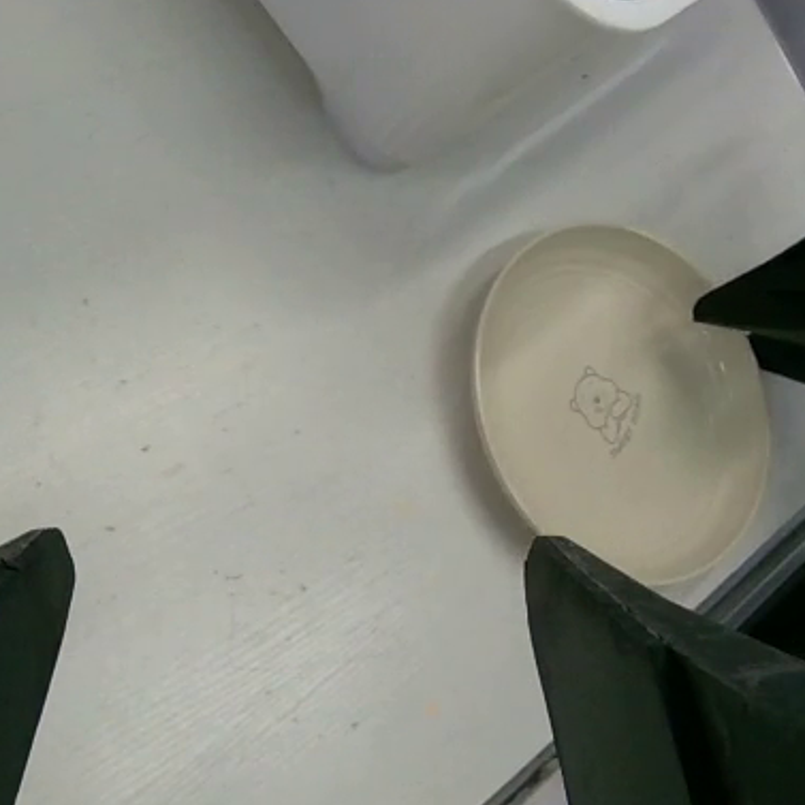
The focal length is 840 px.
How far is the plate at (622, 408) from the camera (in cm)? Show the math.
True size ≈ 19.7 cm
Edge pixels: (520, 254), (719, 558)
Size in the image = √((719 - 520)² + (558 - 254)²) = 363 px
Depth = focal length × true size / size in the image = 840 × 19.7 / 363 = 45.6 cm
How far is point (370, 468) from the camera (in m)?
0.40
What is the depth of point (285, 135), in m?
0.42
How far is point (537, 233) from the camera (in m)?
0.47
